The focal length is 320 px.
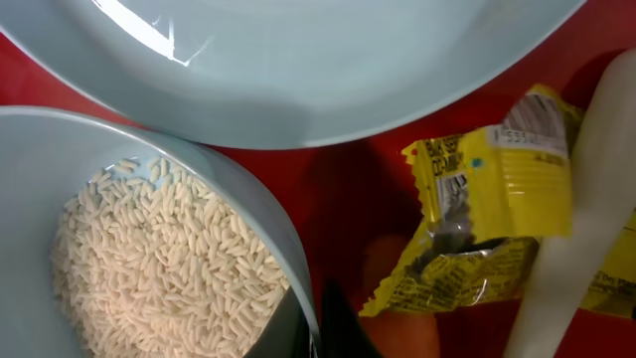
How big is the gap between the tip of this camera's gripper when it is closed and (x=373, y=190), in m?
0.037

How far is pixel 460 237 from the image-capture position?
0.265 feet

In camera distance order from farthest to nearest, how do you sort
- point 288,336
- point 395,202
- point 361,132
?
point 395,202 → point 361,132 → point 288,336

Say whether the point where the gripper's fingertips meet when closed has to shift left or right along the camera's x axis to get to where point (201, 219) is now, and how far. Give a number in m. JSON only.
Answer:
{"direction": "left", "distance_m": 0.039}

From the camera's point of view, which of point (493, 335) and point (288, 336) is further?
point (493, 335)

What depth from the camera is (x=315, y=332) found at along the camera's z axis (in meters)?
0.071

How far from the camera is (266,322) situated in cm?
10.8

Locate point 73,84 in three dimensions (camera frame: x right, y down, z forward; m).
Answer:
(-0.066, -0.026, 0.086)

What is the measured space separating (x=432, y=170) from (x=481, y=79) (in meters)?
0.024

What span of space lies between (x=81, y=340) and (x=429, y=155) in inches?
5.63

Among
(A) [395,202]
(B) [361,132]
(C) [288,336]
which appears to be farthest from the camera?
(A) [395,202]

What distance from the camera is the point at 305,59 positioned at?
0.318ft

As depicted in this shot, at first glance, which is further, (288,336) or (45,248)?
(45,248)

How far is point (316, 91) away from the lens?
9.7 centimetres

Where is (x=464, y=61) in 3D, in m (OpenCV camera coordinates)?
(0.037, -0.030, 0.082)

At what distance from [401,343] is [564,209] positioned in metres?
0.061

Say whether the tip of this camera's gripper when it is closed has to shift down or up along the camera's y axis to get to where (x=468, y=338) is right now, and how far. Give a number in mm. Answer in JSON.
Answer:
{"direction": "down", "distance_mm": 20}

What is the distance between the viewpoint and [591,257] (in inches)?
3.31

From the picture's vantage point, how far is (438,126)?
0.098 m

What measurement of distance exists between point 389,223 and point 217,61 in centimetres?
7.5

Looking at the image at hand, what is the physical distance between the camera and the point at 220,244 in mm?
109

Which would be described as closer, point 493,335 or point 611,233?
point 611,233

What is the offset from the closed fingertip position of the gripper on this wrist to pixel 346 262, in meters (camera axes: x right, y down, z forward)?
(0.011, -0.005, 0.016)

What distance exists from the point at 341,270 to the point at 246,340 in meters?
0.040

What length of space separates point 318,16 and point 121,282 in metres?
0.113

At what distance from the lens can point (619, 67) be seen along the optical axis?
8.3 cm

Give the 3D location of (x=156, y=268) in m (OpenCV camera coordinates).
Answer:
(-0.057, 0.031, 0.113)
